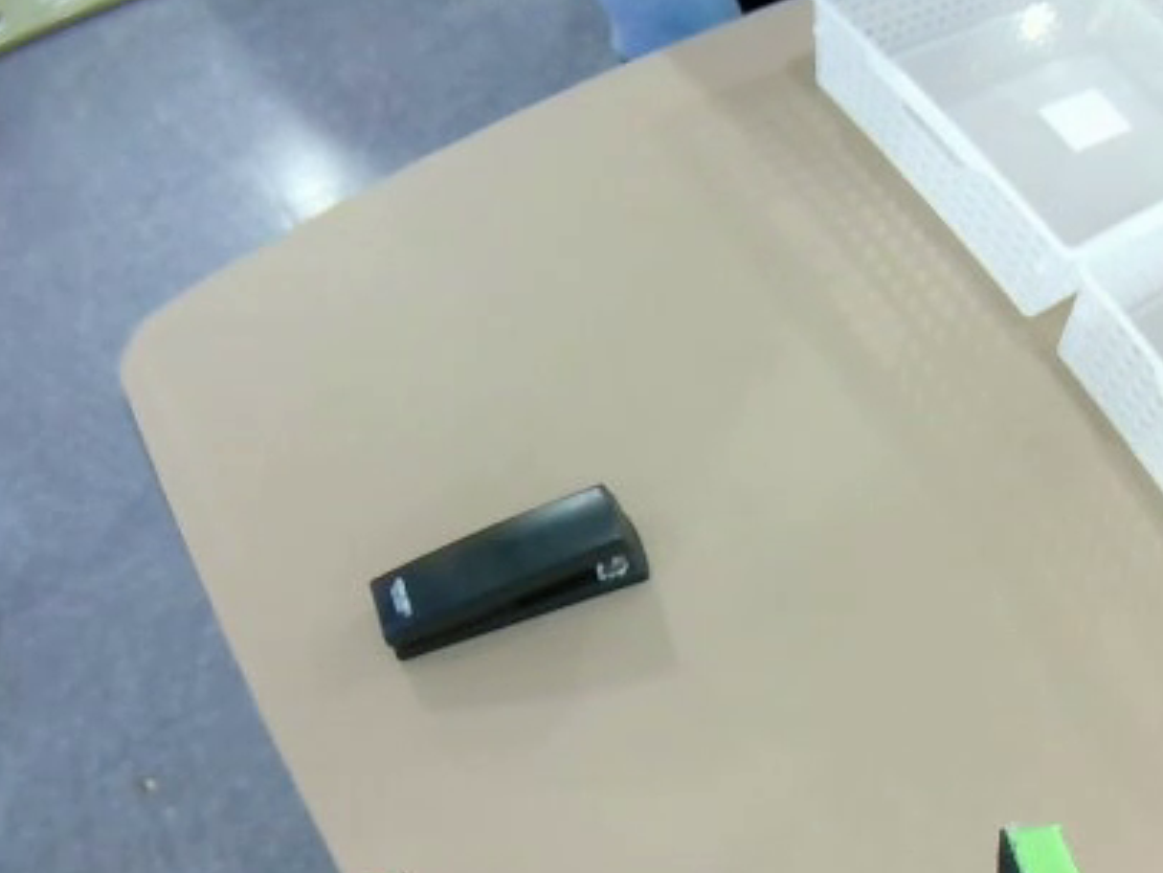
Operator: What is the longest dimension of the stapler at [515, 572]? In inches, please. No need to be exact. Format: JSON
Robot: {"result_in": 5}
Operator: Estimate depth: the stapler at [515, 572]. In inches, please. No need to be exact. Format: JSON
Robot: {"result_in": 17}
